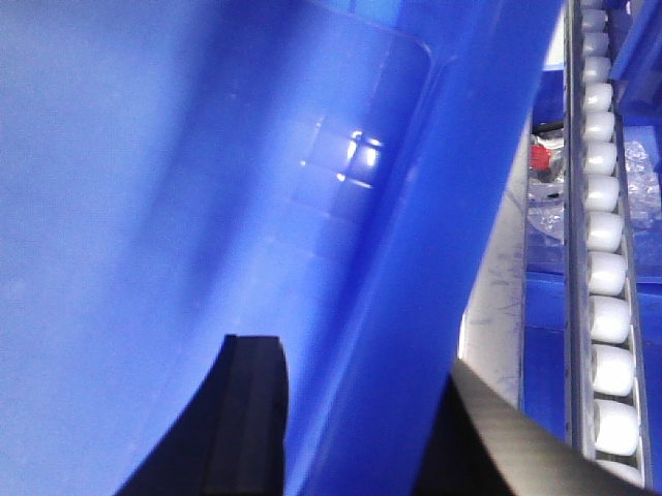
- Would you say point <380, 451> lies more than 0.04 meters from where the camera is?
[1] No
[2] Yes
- 2
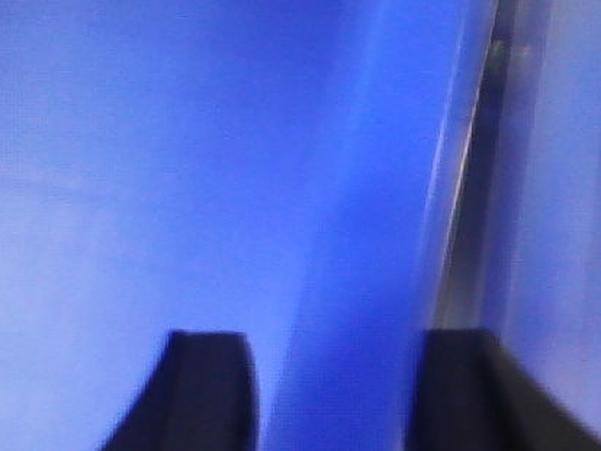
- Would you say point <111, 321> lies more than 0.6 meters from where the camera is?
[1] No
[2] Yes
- 1
